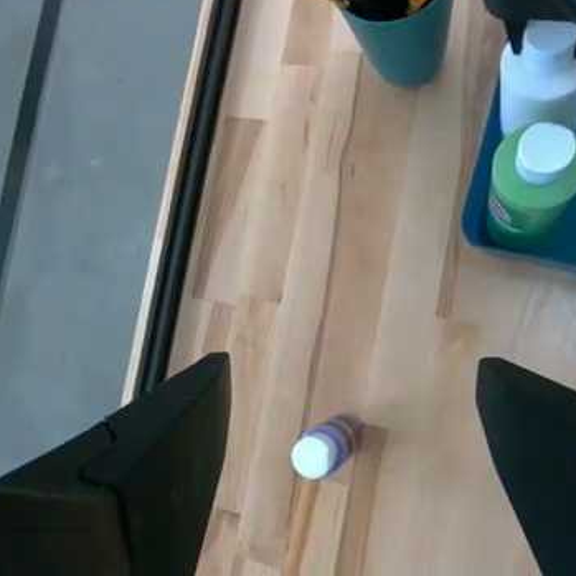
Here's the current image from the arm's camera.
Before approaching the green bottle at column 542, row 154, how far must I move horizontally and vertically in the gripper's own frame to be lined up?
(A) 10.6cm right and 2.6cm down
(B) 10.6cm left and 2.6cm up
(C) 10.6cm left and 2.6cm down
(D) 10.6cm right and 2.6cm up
D

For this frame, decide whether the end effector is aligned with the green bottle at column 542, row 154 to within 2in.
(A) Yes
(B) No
B

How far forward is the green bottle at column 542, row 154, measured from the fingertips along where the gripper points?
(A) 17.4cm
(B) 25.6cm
A

